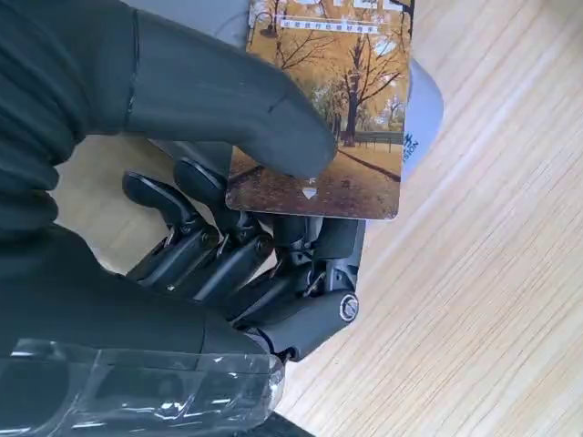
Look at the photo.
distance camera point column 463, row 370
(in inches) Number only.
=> 7.8
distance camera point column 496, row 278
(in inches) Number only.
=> 7.5
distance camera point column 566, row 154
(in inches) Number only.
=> 7.2
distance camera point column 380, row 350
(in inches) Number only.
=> 7.4
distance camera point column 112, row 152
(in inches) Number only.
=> 6.7
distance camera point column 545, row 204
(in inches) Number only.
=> 7.3
